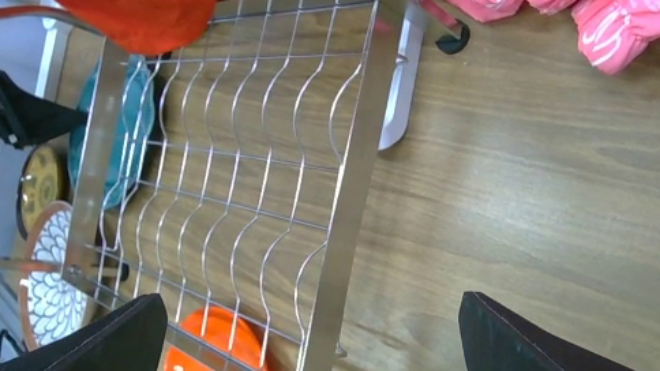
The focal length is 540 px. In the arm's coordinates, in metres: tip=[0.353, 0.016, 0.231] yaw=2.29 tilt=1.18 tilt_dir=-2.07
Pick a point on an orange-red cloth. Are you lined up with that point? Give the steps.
Orange-red cloth: pixel (153, 10)
Where the gripper would land if lowered straight down: (558, 317)
Gap right in the picture ≈ -0.237 m
Gap up in the picture ≈ 0.235 m
Picture right, in the arm's axes = (cos(yaw), sin(yaw)) = (cos(2.29), sin(2.29)) = (-0.659, 0.752)
Picture up, in the arm's axes = (-sin(yaw), cos(yaw)) = (-0.752, -0.659)
Move = gap right × picture right + gap up × picture up = -0.237 × (-0.659, 0.752) + 0.235 × (-0.752, -0.659) = (-0.021, -0.333) m
Goal = tip + move = (0.353, 0.016) + (-0.021, -0.333) = (0.332, -0.317) m
Distance to move = √((-0.021)² + (-0.333)²) = 0.334 m
Lined up (within 0.02 m)? 0.334 ≥ 0.02, so no
